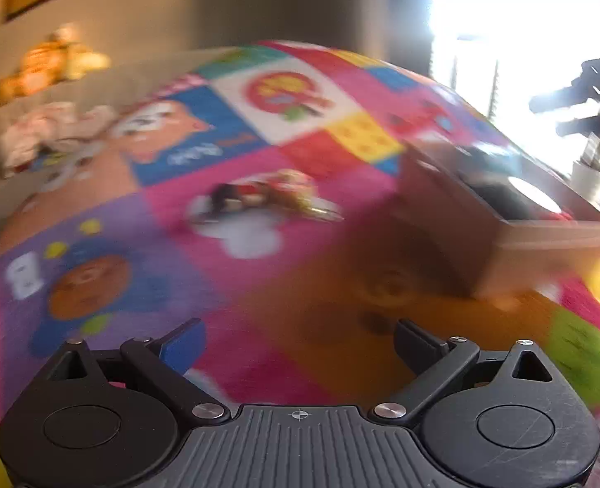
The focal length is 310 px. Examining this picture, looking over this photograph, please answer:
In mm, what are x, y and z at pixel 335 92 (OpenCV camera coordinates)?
(64, -272, 507)

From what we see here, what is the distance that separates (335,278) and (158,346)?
160 millimetres

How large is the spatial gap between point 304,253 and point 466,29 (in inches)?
137.77

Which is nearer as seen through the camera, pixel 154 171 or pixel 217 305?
pixel 217 305

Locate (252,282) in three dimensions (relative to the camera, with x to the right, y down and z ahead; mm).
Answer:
(-36, 29, 229)

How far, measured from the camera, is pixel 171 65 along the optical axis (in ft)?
3.215

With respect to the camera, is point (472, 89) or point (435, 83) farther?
point (472, 89)

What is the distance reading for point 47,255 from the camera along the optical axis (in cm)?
22.8

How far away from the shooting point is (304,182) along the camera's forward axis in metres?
0.334

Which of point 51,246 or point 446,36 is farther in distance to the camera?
point 446,36

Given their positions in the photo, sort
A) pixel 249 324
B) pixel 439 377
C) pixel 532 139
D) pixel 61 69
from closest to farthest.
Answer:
pixel 439 377 < pixel 249 324 < pixel 61 69 < pixel 532 139

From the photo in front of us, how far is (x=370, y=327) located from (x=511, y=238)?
4.66 inches

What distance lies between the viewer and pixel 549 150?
6.182ft

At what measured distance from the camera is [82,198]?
28.0 cm

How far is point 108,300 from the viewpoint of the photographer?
0.203 metres

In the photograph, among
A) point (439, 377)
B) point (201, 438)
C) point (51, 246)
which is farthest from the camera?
point (51, 246)

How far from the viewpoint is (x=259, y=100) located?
468 mm

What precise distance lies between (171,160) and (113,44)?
1.250 metres

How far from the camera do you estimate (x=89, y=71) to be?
2.981 ft

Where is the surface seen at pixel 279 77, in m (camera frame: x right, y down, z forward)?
(-0.037, -0.303, 0.506)

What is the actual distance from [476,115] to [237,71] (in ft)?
1.709

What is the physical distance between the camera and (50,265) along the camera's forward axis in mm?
224

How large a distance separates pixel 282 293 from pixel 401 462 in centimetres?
17.8
